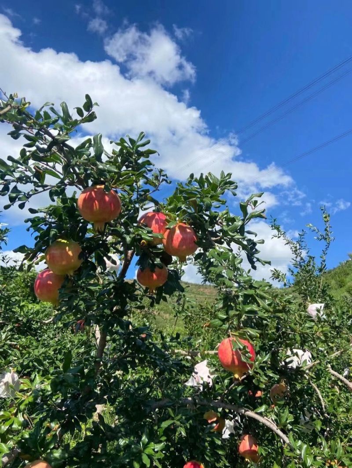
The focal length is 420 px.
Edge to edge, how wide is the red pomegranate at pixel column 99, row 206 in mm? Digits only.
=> 87
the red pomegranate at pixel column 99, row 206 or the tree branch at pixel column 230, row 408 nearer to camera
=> red pomegranate
